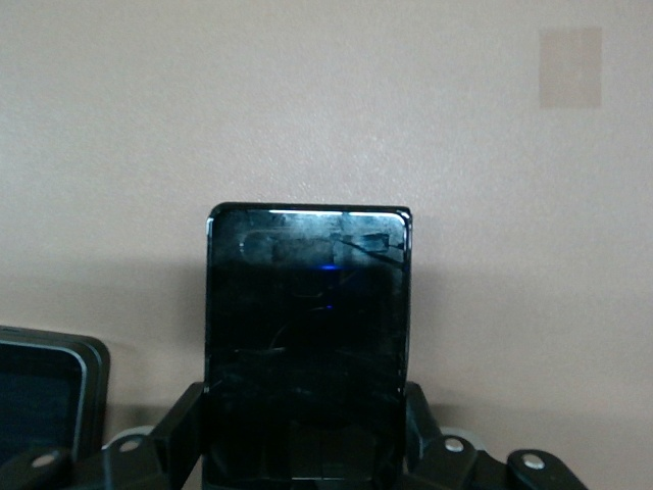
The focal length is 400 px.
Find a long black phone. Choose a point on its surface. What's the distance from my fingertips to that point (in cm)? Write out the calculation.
Where the fingertips would meet: at (304, 399), depth ≈ 16.4 cm
Long black phone: at (309, 281), depth ≈ 13.0 cm
Ahead = object depth − fingertip depth = 13.0 − 16.4 = -3.4 cm
Right of the fingertips ≈ 0.4 cm
Down from the fingertips ≈ -5.2 cm
Straight-line distance = √(ahead² + right² + down²) = √((-3.4)² + 0.4² + (-5.2)²) = 6.2 cm
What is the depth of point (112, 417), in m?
0.149
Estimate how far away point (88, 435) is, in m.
0.139
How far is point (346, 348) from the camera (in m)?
0.130
